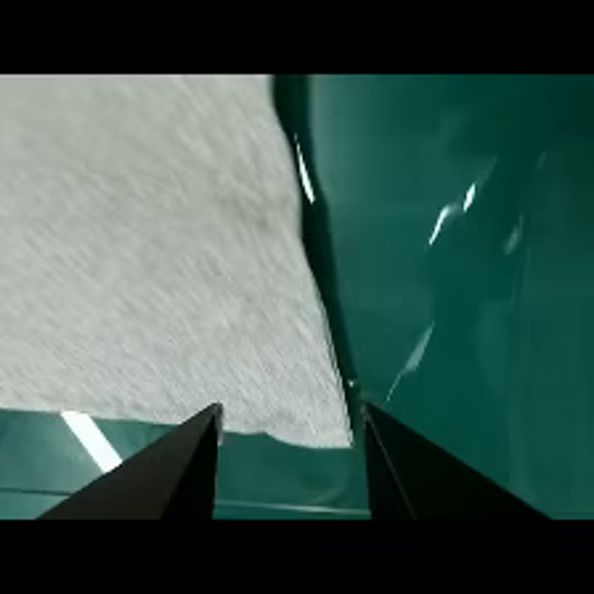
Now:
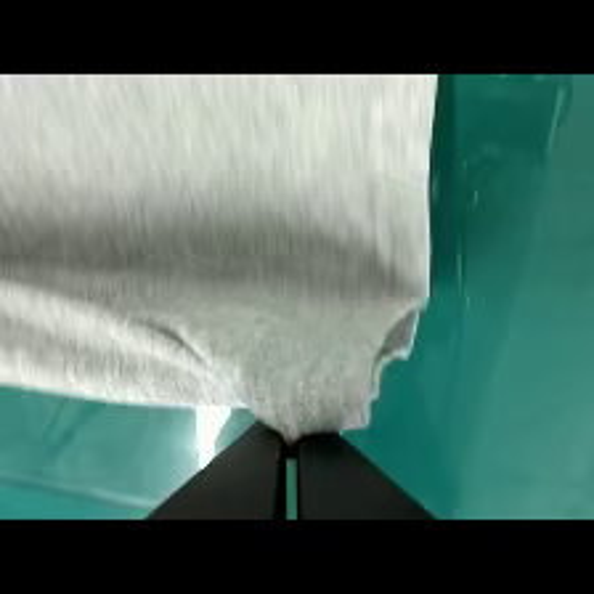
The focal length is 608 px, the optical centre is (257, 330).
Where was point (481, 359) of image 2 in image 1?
[408, 343]
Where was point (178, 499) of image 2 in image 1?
on the gripper
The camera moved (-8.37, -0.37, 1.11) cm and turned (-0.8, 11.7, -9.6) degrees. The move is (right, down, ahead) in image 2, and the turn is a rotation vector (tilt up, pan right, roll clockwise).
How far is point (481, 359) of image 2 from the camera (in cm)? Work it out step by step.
Match in image 1: (408, 343)
Lens distortion: small
Without the rotation = (408, 343) rotated by (0.8, -11.7, 9.6) degrees = (278, 348)
Disparity in x = 278 - 481 = -203 px
Pixels from centre = 278 - 257 = 21 px
Depth = (focal length × move right - pixels from centre × move ahead) / disparity = (608 × (-8.37) - 21 × 1.11) / (-203) = (-5088.96 - 23.31) / (-203) = -5112.27 / (-203) = 25.2 cm
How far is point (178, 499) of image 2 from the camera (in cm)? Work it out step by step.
Match in image 1: it moves with the camera, so can't triangulate
Depth by eye ≈ 11.1 cm
